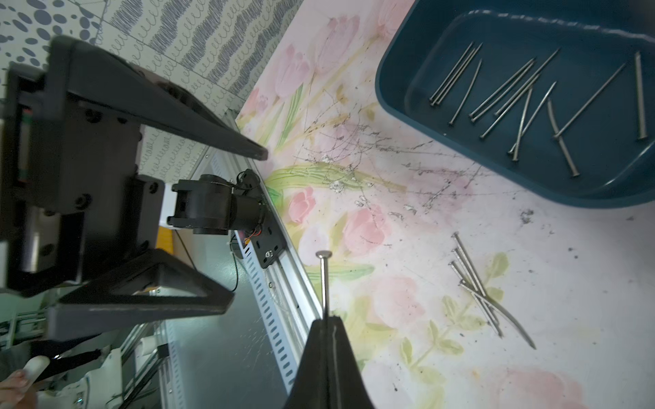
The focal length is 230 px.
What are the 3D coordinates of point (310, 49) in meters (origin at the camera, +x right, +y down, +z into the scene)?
(-0.027, -0.271, 0.443)

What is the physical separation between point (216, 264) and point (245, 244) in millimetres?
120

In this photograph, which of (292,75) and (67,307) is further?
(292,75)

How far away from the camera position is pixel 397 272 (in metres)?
0.289

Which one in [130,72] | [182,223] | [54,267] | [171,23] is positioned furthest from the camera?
[171,23]

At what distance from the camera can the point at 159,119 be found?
105mm

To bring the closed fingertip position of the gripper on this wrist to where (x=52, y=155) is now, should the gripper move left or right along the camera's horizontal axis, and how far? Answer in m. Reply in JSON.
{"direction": "left", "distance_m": 0.117}

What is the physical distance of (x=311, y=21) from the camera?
1.481 feet

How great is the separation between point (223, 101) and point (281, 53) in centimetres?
19.9

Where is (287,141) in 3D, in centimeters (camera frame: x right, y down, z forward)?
(-7.2, -10.6, 44.8)

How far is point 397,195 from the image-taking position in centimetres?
30.1

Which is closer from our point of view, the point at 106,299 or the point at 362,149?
the point at 106,299

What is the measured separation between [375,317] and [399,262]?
76mm

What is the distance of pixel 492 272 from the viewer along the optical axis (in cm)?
23.2

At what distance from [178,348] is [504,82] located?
0.816m

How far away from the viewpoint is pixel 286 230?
0.419m

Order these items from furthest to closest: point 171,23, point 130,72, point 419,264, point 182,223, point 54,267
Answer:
point 171,23, point 182,223, point 419,264, point 54,267, point 130,72

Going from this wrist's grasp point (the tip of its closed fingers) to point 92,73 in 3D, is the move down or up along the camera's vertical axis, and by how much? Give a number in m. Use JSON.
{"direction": "up", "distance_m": 0.100}

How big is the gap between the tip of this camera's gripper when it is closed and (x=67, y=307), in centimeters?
12.4

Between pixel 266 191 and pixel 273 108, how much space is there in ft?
0.554

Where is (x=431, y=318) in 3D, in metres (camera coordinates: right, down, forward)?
(0.121, 0.126, 0.259)

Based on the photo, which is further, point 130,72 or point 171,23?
point 171,23

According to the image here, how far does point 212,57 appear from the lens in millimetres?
510

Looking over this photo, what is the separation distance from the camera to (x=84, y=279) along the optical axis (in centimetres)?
12.7

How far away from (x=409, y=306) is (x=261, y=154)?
0.811 ft

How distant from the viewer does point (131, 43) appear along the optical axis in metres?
0.432

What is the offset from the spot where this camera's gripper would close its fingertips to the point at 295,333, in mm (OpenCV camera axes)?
(-47, 151, 275)
